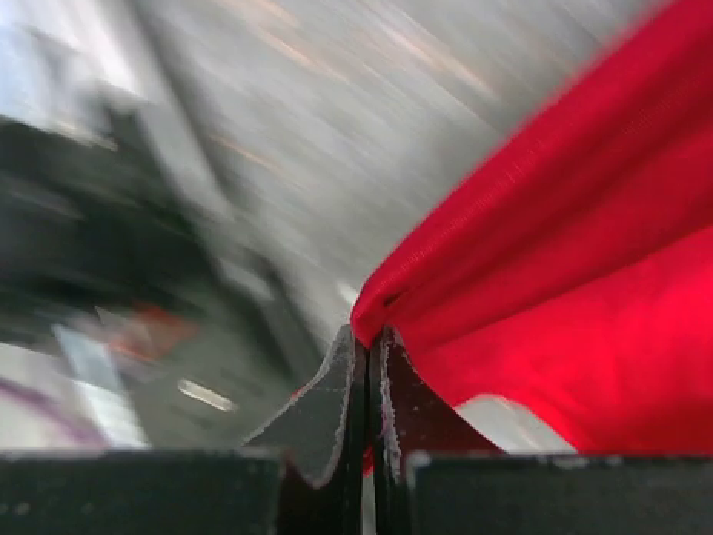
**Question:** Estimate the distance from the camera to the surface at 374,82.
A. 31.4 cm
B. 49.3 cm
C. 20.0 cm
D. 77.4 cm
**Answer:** A.

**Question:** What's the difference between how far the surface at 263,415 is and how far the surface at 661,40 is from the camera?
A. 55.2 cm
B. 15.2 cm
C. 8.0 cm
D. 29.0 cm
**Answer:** C.

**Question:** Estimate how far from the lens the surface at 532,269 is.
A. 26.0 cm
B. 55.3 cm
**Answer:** A.

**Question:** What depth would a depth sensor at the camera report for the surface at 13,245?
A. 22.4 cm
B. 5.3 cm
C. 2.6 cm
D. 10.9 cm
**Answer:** A.

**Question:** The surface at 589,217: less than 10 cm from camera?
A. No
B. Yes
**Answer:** A.

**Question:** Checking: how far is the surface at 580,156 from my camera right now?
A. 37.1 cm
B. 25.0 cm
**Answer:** B.

